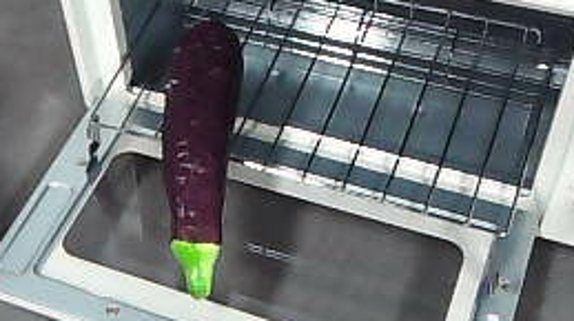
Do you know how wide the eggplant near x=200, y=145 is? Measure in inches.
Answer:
1.4
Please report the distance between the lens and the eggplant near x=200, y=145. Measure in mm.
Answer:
557
